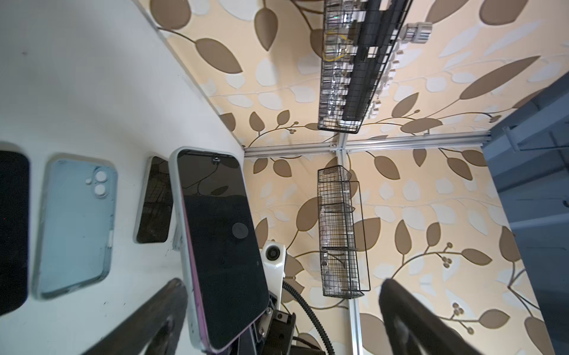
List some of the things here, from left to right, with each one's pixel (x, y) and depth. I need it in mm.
light blue phone case: [74, 253]; 246 mm
white camera: [273, 254]; 296 mm
black wire basket: [340, 245]; 690 mm
black wire basket: [360, 38]; 267 mm

